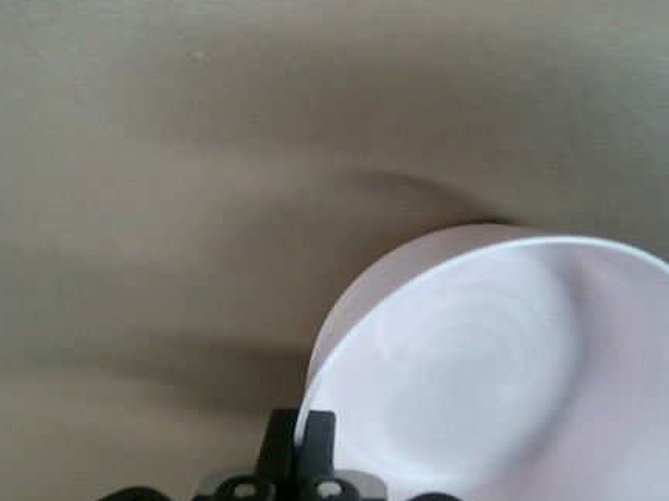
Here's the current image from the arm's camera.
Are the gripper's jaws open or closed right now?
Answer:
Closed on the rim
Check whether the spot at pixel (425, 265) lies at a greater depth than the spot at pixel (477, 146).
Answer:
no
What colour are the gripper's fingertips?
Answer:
The gripper's fingertips are black.
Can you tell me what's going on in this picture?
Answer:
A black gripper is pinching the rim of an empty, pale pink bowl over a plain brownish surface.
How far off is the spot at pixel (37, 364) from whoever took this picture? (in metres) Roughly is fine. Just the number.
Answer:
0.19
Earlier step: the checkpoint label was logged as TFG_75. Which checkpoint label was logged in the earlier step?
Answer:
The checkpoint label logged was TFG_75.
The spot at pixel (392, 336): more than 0.3 metres from the lens or not?
Answer:
no
Find the depth of the pink bowl at (536, 390). (in metres) Roughly is fine. Just the number.
Answer:
0.19
